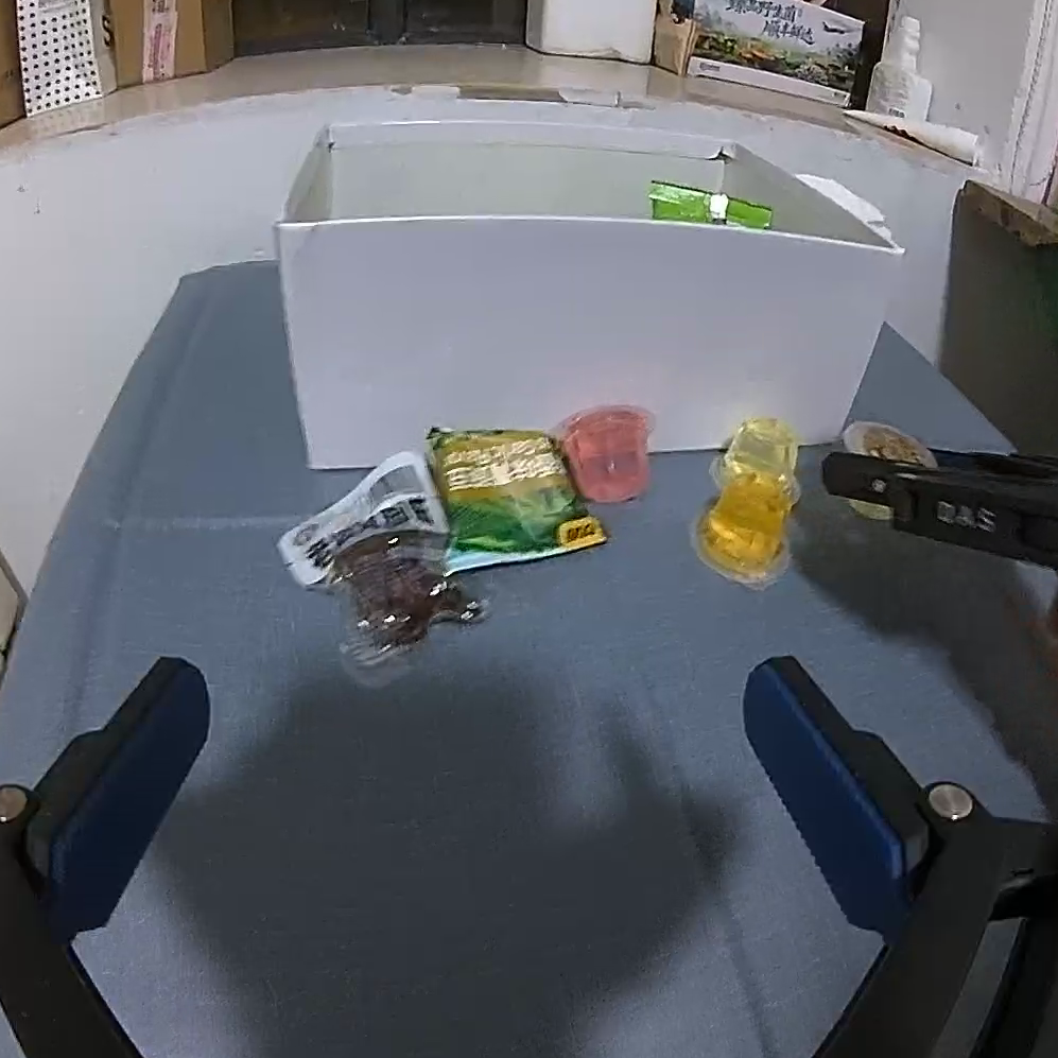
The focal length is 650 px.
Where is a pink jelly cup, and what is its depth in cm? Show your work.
Location: (608, 452)
Opposite edges: (603, 405), (603, 504)
Apparent size = 504 - 405 = 99 px
Physical size ≈ 4.4 cm
Distance = focal length * physical size / apparent size = 650 * 4.4 / 99 = 28.9 cm
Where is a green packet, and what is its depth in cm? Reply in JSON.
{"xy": [710, 201], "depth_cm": 37.1}
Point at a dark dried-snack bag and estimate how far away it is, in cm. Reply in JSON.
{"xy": [376, 564], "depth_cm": 24.1}
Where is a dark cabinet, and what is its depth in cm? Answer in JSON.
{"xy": [1015, 331], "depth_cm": 74.3}
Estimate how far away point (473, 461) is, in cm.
26.6
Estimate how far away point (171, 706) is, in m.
0.092
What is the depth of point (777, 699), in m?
0.096
